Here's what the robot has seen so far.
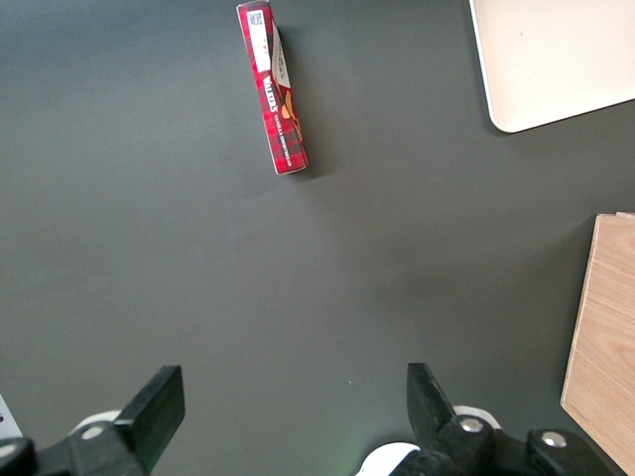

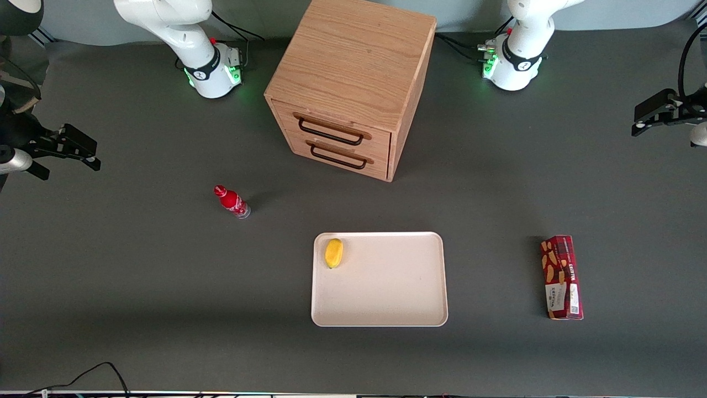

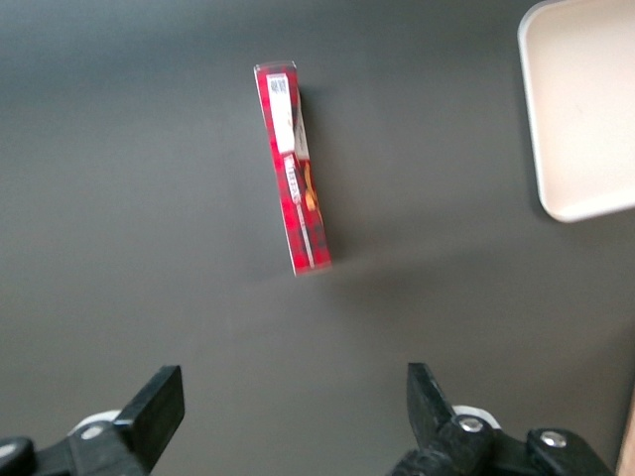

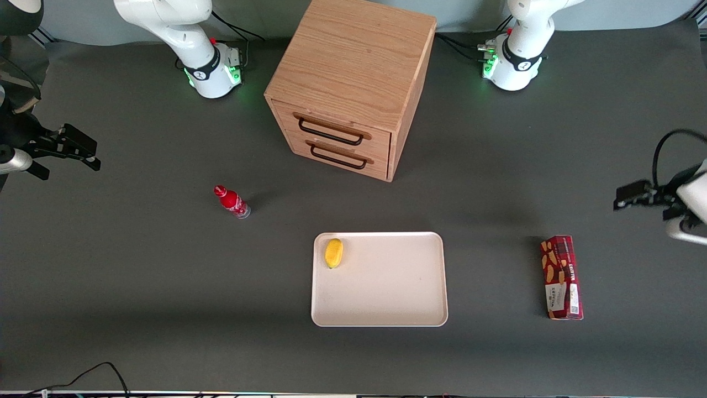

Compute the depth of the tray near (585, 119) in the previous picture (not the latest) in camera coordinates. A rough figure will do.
Depth: 49cm.
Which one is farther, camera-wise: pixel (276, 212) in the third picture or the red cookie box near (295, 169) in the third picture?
Pixel (276, 212) in the third picture, I'd say.
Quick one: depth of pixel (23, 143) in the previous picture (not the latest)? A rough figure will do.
Roughly 48cm from the viewpoint.
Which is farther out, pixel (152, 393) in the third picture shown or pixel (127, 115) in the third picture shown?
Pixel (127, 115) in the third picture shown, it's more distant.
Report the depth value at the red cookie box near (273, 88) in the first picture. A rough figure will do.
Roughly 50cm from the viewpoint.
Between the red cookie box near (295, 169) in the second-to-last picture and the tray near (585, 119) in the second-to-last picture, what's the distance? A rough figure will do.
It's about 39cm.
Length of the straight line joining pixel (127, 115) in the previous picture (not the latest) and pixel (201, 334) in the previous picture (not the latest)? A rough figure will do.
They're about 30cm apart.
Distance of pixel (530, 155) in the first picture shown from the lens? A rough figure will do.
Pixel (530, 155) in the first picture shown sits about 60cm away.
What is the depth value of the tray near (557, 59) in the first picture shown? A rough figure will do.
Roughly 57cm from the viewpoint.
